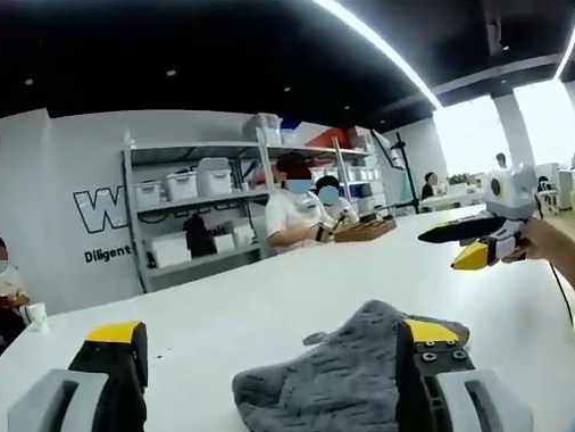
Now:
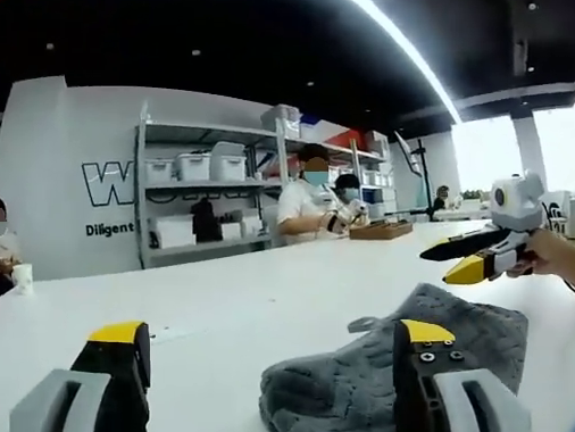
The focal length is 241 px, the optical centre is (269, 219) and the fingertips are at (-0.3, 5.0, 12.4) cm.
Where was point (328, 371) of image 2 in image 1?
[279, 376]
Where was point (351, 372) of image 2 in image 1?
[298, 377]
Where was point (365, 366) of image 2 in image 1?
[310, 373]
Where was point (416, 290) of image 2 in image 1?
[362, 307]
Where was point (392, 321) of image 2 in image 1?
[338, 334]
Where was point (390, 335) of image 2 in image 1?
[336, 348]
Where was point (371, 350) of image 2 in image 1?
[317, 360]
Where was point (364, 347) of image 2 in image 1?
[312, 357]
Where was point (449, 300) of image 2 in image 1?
[389, 316]
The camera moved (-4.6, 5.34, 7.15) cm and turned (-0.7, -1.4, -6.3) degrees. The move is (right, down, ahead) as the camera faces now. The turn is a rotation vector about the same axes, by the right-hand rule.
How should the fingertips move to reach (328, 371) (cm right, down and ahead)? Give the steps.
In image 1: (279, 376)
Lens distortion: too large to triangulate
Depth ≈ 14.6 cm
Right of the camera ≈ 4.3 cm
Down from the camera ≈ 11.0 cm
From the fingertips = (right, down, depth) − fingertips = (4.3, 11.0, 14.6) − (-0.3, 5.0, 12.4) = (4.6, 6.0, 2.2) cm
Would the fingertips close on that exact spot? no
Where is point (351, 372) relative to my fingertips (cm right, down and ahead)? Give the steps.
In image 1: (298, 377)
Lens distortion: too large to triangulate
Depth ≈ 15.0 cm
Right of the camera ≈ 6.3 cm
Down from the camera ≈ 11.8 cm
From the fingertips = (right, down, depth) − fingertips = (6.3, 11.8, 15.0) − (-0.3, 5.0, 12.4) = (6.6, 6.8, 2.6) cm
Would the fingertips close on that exact spot? no
